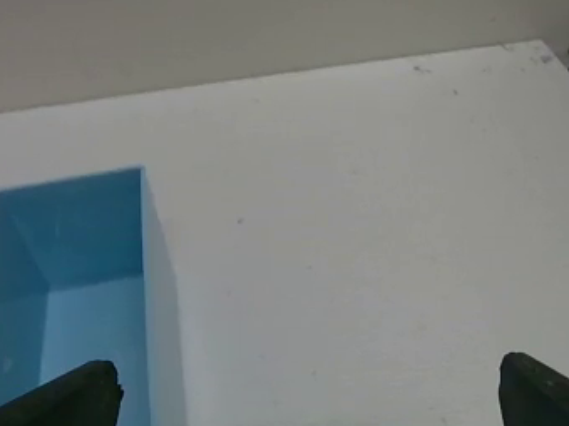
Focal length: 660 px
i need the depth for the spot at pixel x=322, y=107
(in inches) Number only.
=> 19.7
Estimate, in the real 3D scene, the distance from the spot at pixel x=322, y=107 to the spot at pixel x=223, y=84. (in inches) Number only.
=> 3.4
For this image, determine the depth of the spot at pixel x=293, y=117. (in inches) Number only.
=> 19.4
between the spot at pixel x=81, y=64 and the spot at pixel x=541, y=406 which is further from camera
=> spot at pixel x=81, y=64
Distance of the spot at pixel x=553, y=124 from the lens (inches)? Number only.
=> 18.1
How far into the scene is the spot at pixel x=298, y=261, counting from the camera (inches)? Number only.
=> 14.9
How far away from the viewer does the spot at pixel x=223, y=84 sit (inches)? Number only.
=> 21.1
